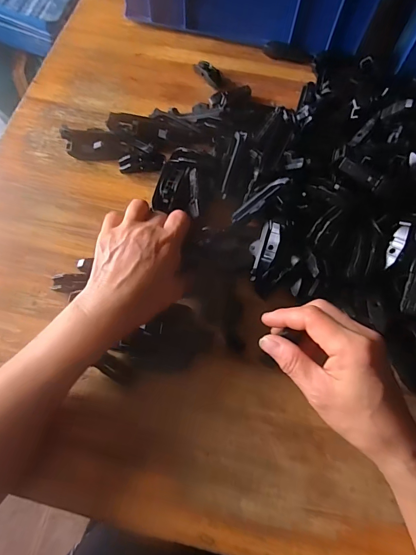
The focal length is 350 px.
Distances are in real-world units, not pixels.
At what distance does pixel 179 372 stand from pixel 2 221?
0.24 meters

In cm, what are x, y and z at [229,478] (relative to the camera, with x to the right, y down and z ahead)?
(1.7, 16.2, 29.0)

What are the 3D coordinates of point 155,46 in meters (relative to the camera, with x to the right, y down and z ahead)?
(-0.074, -0.319, 0.484)

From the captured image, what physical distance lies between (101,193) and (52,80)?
0.20 metres

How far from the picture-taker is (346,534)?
279mm

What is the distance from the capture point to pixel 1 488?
262 millimetres

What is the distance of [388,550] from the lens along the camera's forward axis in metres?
0.28

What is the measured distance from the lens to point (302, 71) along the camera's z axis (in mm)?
467

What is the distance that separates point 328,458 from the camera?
0.989ft

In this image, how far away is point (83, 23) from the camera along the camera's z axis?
19.36 inches

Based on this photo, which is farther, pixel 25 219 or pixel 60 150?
pixel 60 150

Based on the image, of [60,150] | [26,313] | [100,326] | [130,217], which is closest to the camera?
[100,326]

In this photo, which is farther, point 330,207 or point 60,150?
point 60,150

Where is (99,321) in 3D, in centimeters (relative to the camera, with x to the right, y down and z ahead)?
(-8.1, 3.3, 26.2)

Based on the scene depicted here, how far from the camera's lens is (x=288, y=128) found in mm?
366

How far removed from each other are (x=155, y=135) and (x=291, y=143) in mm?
151

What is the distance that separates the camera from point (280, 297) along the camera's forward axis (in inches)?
13.25

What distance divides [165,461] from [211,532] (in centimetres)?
6.1

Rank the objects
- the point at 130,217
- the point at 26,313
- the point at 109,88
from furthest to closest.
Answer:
1. the point at 109,88
2. the point at 26,313
3. the point at 130,217

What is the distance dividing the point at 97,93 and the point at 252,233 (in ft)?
0.93

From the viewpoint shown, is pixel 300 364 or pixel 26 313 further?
pixel 26 313

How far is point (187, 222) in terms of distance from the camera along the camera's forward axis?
1.018 feet

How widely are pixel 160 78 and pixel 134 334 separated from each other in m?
0.34
